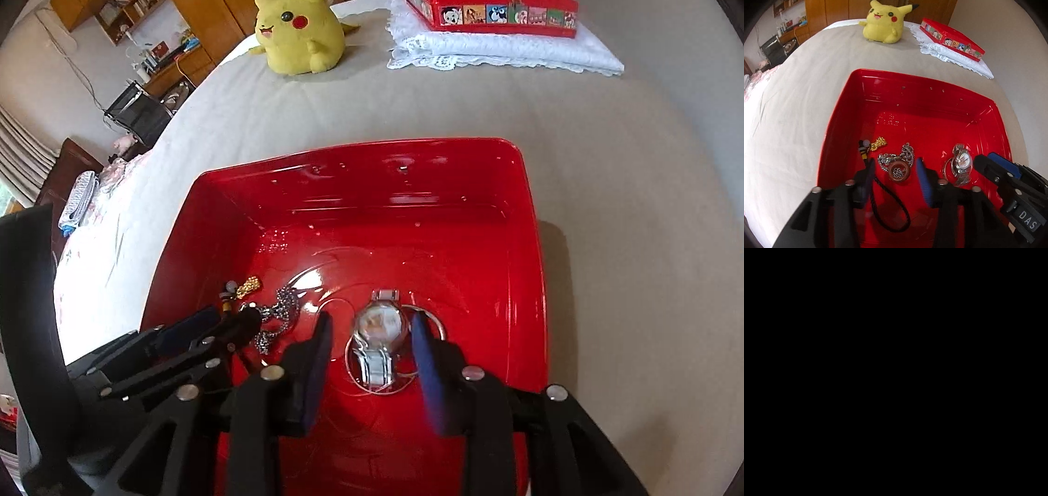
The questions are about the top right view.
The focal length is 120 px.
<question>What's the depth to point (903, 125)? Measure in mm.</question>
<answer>185 millimetres.</answer>
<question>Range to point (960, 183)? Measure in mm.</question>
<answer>Point (960, 183) sits about 141 millimetres away.</answer>
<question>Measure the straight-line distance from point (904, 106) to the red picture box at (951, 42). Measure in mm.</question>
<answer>The distance is about 337 millimetres.</answer>
